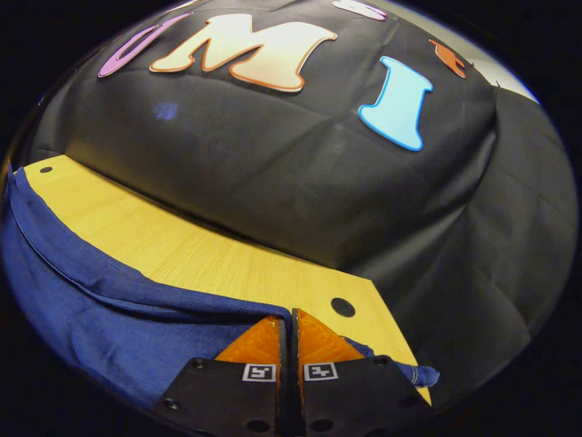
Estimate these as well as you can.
The range from the camera to point [188, 279] is 23 cm.
The distance of point [446, 272] from point [337, 149] is about 61 cm.
Comparing how far point [446, 272] and point [337, 149] are from the camera, the nearer is point [337, 149].
The estimated depth of point [391, 99] from the camera is 26 cm.
The image puts point [222, 281] at a depth of 26 cm.
The camera sees point [222, 240] at a depth of 37 cm.
From the lens, point [188, 104] is about 24 cm away.
